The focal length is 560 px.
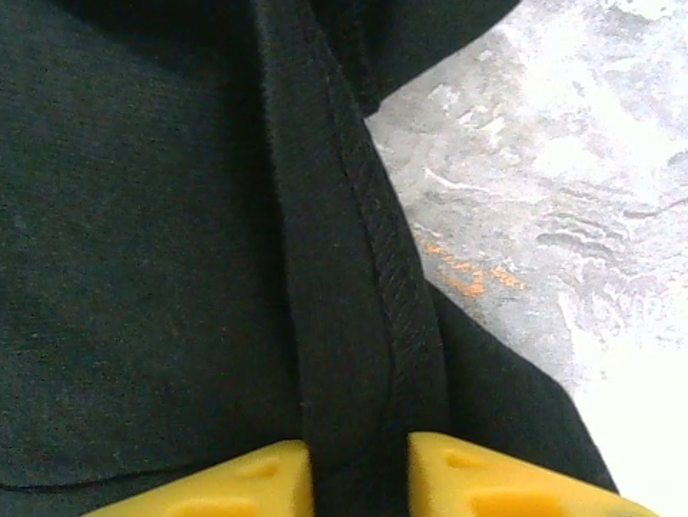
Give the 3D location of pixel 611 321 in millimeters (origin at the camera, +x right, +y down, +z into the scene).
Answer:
(59, 14, 122)

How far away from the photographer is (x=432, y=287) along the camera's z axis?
11.2 centimetres

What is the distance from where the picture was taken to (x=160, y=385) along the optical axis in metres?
0.103

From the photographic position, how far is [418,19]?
97mm

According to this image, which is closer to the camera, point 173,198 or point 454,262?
point 173,198

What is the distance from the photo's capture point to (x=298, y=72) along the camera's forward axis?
0.269 feet

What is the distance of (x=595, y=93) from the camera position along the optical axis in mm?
109

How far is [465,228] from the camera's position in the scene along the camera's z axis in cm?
11.4

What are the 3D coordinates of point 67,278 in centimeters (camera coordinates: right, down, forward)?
(-4.9, 0.4, 9.9)

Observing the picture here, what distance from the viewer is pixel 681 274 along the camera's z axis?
0.120m

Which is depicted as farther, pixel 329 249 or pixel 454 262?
pixel 454 262

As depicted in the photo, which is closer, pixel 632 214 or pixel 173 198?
pixel 173 198

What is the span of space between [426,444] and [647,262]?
68 millimetres

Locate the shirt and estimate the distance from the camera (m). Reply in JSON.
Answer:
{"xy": [82, 192], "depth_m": 0.093}

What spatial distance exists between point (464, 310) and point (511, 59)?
0.051 m

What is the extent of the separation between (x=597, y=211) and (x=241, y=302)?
0.246 ft

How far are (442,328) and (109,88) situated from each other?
0.231 feet

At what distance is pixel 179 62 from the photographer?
3.64 inches
